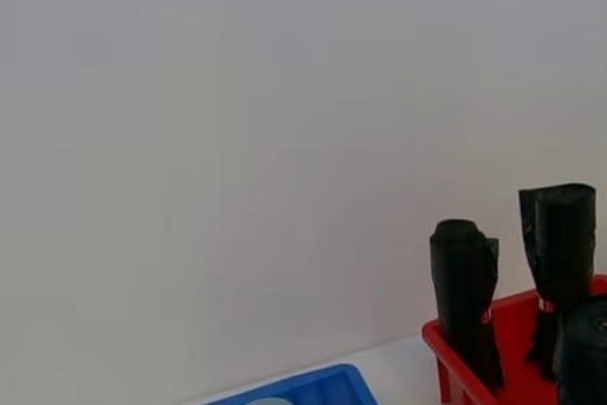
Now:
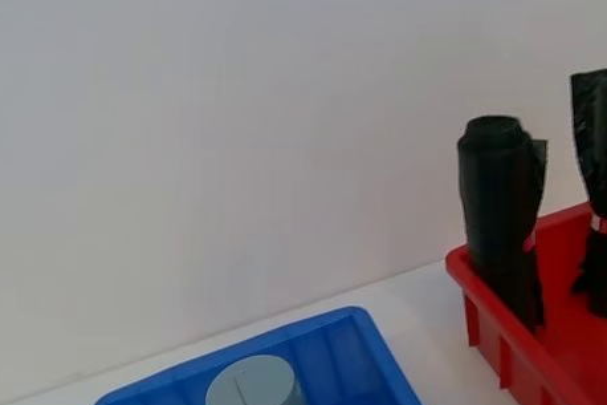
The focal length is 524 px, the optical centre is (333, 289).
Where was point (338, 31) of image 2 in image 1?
[341, 148]
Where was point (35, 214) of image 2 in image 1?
[87, 279]
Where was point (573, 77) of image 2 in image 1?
[520, 192]
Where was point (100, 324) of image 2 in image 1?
[126, 375]
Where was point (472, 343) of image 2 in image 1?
[444, 401]
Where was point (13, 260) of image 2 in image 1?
[63, 317]
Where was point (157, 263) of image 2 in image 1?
[180, 325]
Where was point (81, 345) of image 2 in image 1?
[108, 394]
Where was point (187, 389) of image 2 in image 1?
out of view
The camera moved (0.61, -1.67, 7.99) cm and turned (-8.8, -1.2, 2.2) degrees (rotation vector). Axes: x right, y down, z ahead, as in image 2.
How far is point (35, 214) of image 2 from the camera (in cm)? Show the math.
Match in image 1: (87, 279)
Lens distortion: small
Without the rotation = (87, 279) rotated by (8.8, 1.2, -2.2) degrees = (95, 207)
Parallax in x = 95 - 35 = 60 px
Pixels from centre = 95 - 333 = -238 px
Depth = (focal length * move right - pixels from centre * move ahead) / parallax = (524 * 0.61 - (-238) * 7.99) / 60 = (319.64 - (-1901.62)) / 60 = 2221.26 / 60 = 37.0 cm
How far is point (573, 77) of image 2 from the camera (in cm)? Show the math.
Match in image 1: (520, 192)
Lens distortion: small
Without the rotation = (520, 192) rotated by (8.8, 1.2, -2.2) degrees = (535, 97)
Parallax in x = 535 - 573 = -38 px
Pixels from centre = 535 - 333 = 202 px
Depth = (focal length * move right - pixels from centre * move ahead) / parallax = (524 * 0.61 - 202 * 7.99) / (-38) = (319.64 - 1613.98) / (-38) = -1294.34 / (-38) = 34.1 cm
